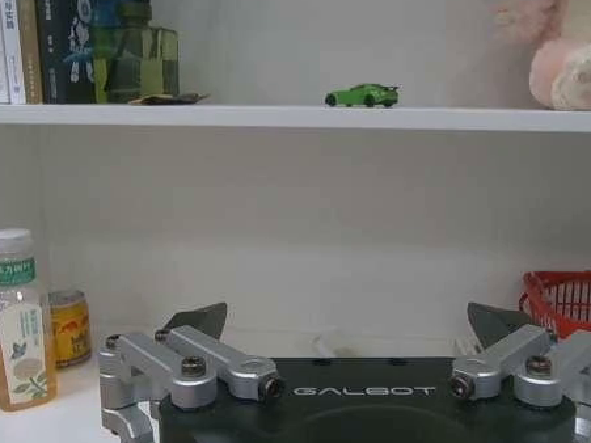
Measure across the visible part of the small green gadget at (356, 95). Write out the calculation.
True size ≈ 8.1 cm
Edges: (325, 95), (399, 95)
Size in the image = 399 - 325 = 74 px
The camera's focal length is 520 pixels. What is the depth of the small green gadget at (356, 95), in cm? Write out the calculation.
Depth = focal length * true size / size in the image = 520 * 8.1 / 74 = 56.9 cm
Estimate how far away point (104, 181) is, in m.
0.77
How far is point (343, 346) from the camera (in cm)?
73.0
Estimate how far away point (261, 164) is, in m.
0.74
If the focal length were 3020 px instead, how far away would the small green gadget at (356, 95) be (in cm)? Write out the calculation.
Depth = focal length * true size / size in the image = 3020 * 8.1 / 74 = 330.6 cm
